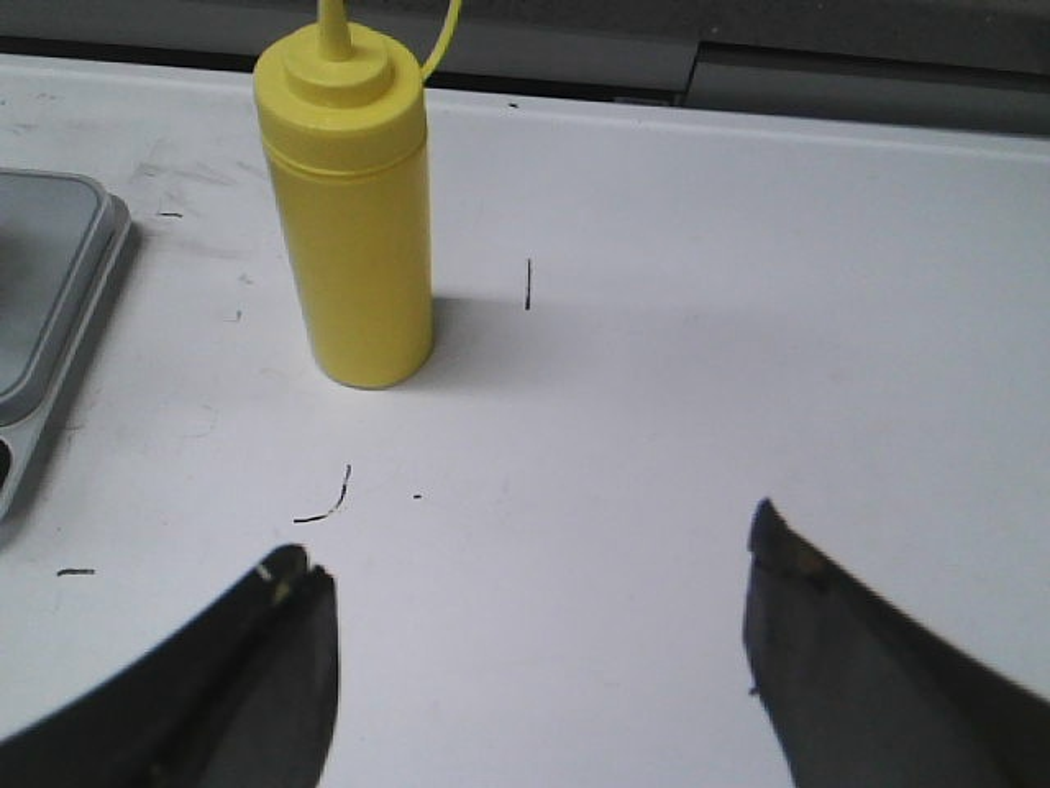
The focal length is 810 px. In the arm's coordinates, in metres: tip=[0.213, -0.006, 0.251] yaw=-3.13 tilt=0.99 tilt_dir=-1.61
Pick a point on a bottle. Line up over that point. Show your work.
Bottle: at (340, 107)
Spot straight below the gripper: below the image
Offset right in the image ≈ -0.060 m
Offset up in the image ≈ 0.199 m
Image right, in the arm's axes = (cos(yaw), sin(yaw)) = (cos(-3.13), sin(-3.13)) = (-1.000, -0.012)
Image up, in the arm's axes = (-sin(yaw), cos(yaw)) = (0.012, -1.000)
Move = offset right · image right + offset up · image up = -0.060 · (-1.000, -0.012) + 0.199 · (0.012, -1.000) = (0.062, -0.198) m
Target = tip + move = (0.213, -0.006) + (0.062, -0.198) = (0.275, -0.204) m
Distance to move = √(0.062² + (-0.198)²) = 0.207 m
Already lined up (within 0.02 m)? 0.207 ≥ 0.02, so no
